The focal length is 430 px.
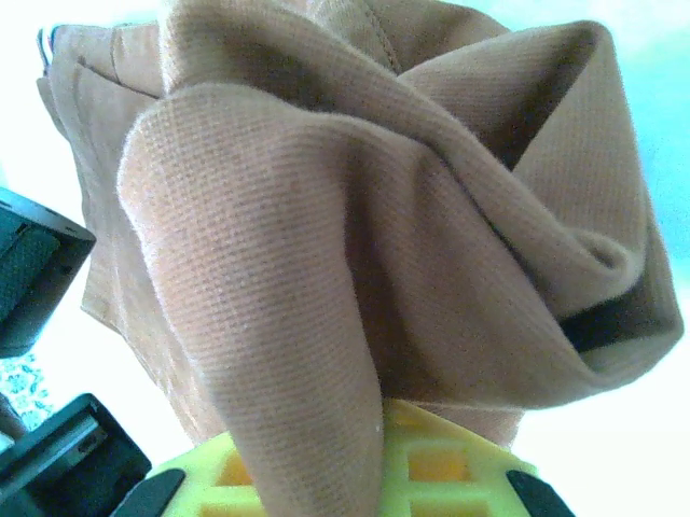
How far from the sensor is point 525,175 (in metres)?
0.080

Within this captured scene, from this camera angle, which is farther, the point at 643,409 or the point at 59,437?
the point at 59,437

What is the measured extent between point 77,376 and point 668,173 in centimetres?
76.4

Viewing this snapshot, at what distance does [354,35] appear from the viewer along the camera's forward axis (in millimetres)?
130

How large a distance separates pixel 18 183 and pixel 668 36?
2.451 ft

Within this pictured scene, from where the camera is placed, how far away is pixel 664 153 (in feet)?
0.320

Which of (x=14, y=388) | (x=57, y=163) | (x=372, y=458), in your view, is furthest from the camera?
(x=14, y=388)

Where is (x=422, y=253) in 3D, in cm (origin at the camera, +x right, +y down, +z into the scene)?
(1.2, -0.1, 6.4)

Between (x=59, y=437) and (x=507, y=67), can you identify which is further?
(x=59, y=437)

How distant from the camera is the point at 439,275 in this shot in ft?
0.214

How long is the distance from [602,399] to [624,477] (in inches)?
0.96

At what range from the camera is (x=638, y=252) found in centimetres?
7.2

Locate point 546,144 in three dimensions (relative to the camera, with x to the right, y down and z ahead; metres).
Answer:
(0.038, -0.022, 0.079)

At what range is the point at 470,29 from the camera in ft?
0.386

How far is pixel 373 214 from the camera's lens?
0.062 m

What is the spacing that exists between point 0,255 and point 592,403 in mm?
208

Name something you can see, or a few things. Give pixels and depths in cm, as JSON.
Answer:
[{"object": "pants", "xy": [356, 215], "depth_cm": 6.2}]

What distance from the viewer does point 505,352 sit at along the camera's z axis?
67mm
